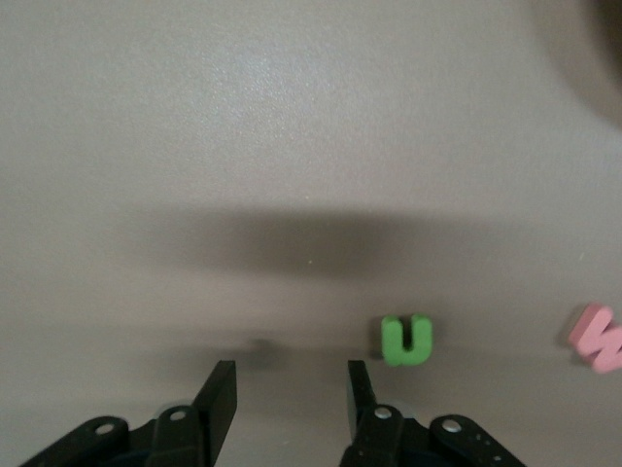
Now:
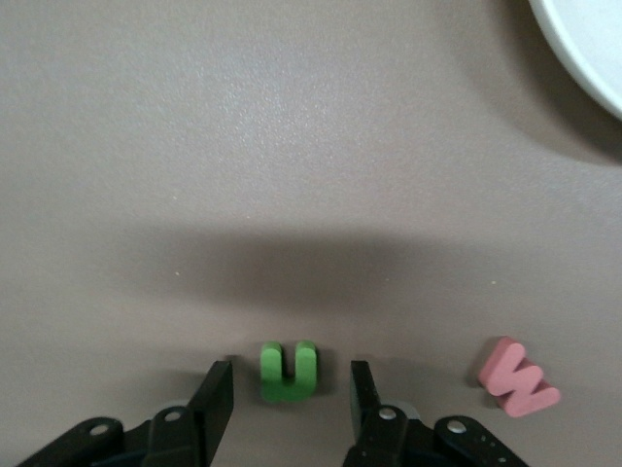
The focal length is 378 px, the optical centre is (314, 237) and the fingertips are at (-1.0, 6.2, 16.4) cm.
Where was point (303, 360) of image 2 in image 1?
[422, 330]
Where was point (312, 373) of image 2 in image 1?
[429, 339]
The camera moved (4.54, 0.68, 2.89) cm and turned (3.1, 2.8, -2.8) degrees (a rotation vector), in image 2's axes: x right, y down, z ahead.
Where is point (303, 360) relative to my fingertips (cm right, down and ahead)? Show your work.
Match in image 1: (422, 330)
Lens distortion: small
Without the rotation = (422, 330) rotated by (-3.1, -2.8, 2.8) degrees = (399, 355)
Disparity in x = 399 - 303 = 96 px
Pixels from centre = 399 - 314 = 85 px
Depth = (focal length * move right - pixels from centre * move ahead) / disparity = (378 * 4.54 - 85 * 2.89) / 96 = (1716.12 - 245.65) / 96 = 1470.47 / 96 = 15.3 cm
Right of the camera = (x - centre x) * depth / focal length = (303 - 314) * 15.3 / 378 = -0.4 cm
Down from the camera = (y - centre y) * depth / focal length = (360 - 237) * 15.3 / 378 = 5.0 cm
From the fingertips = (right, down, depth) - fingertips = (-0.4, 5.0, 15.3) - (-1.0, 6.2, 16.4) = (0.6, -1.2, -1.1) cm
Between the fingers? maybe
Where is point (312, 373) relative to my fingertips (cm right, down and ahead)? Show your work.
Match in image 1: (429, 339)
Lens distortion: small
Without the rotation = (429, 339) rotated by (-3.1, -2.8, 2.8) degrees = (405, 365)
Disparity in x = 405 - 312 = 93 px
Pixels from centre = 405 - 314 = 91 px
Depth = (focal length * move right - pixels from centre * move ahead) / disparity = (378 * 4.54 - 91 * 2.89) / 93 = (1716.12 - 262.99) / 93 = 1453.13 / 93 = 15.6 cm
Right of the camera = (x - centre x) * depth / focal length = (312 - 314) * 15.6 / 378 = -0.1 cm
Down from the camera = (y - centre y) * depth / focal length = (373 - 237) * 15.6 / 378 = 5.6 cm
From the fingertips = (right, down, depth) - fingertips = (-0.1, 5.6, 15.6) - (-1.0, 6.2, 16.4) = (0.9, -0.6, -0.8) cm
Between the fingers? yes
